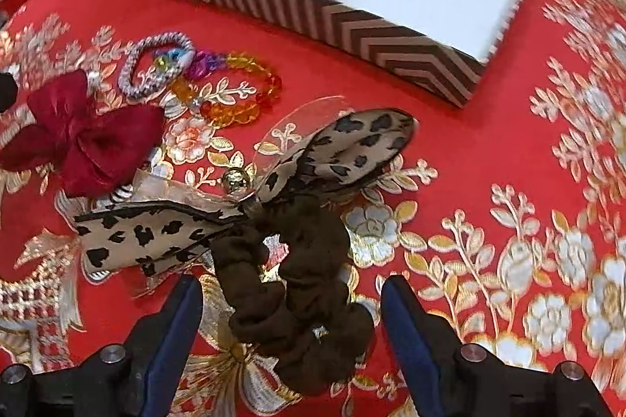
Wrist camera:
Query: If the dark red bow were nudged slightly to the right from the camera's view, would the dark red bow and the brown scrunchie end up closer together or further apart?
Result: closer together
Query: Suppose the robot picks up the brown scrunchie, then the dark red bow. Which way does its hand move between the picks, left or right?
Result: left
